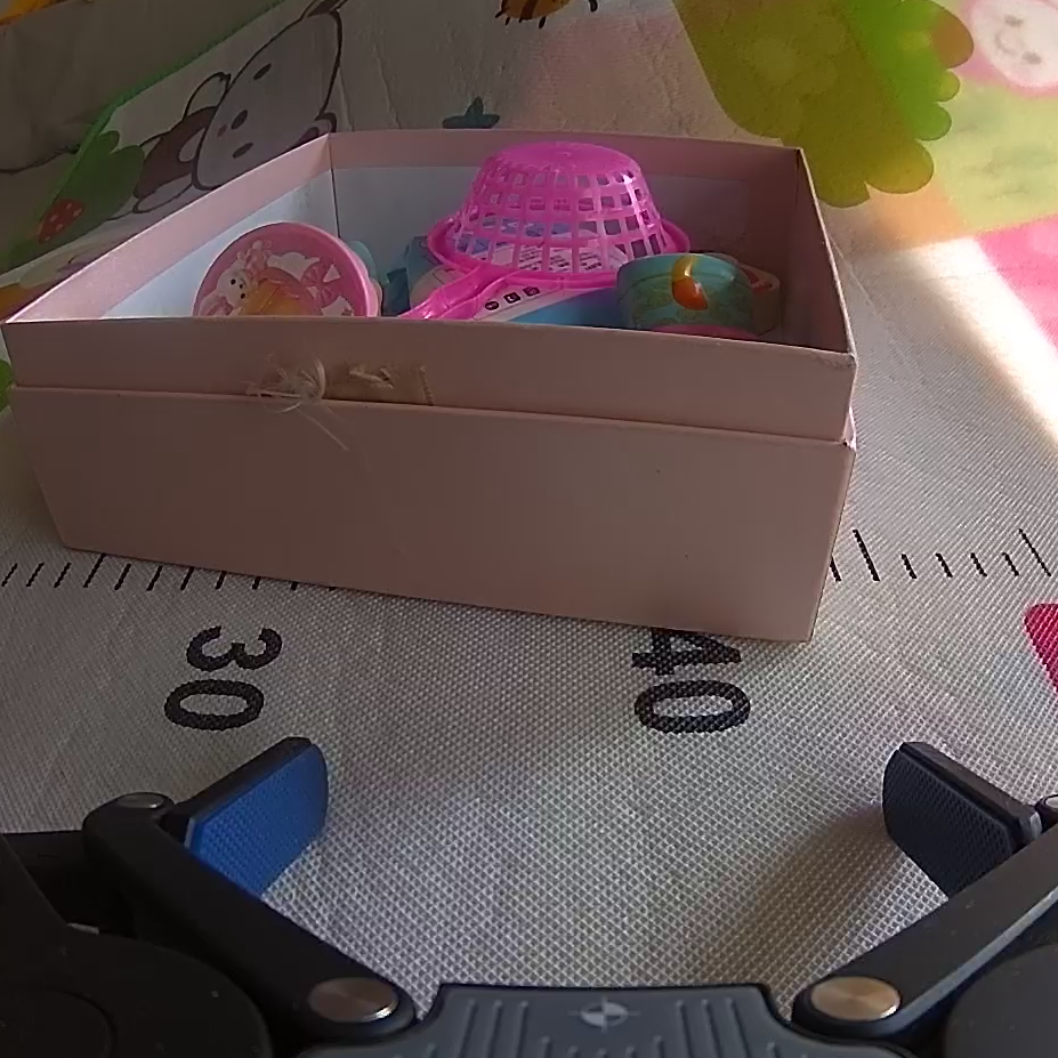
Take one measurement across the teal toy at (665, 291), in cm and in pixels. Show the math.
Real size ≈ 3.5 cm
Edge pixels: (618, 288), (752, 298)
Size in the image = sqrt((752 - 618)^2 + (298 - 288)^2) = 134 px
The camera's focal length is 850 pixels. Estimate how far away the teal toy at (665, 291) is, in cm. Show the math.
Depth = focal length * real size / size in the image = 850 * 3.5 / 134 = 22.2 cm
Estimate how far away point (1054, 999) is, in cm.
5.1
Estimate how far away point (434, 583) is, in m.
0.18
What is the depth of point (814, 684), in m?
0.17
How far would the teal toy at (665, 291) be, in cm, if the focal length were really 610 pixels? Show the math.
Depth = focal length * real size / size in the image = 610 * 3.5 / 134 = 15.9 cm
